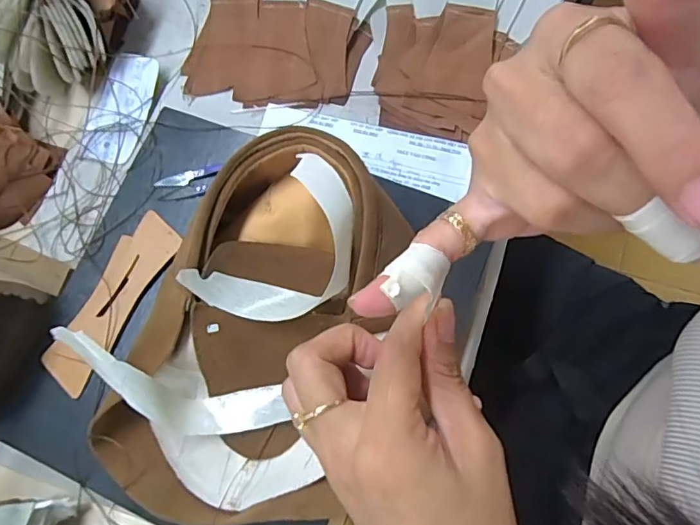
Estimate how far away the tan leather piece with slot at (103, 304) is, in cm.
40.5
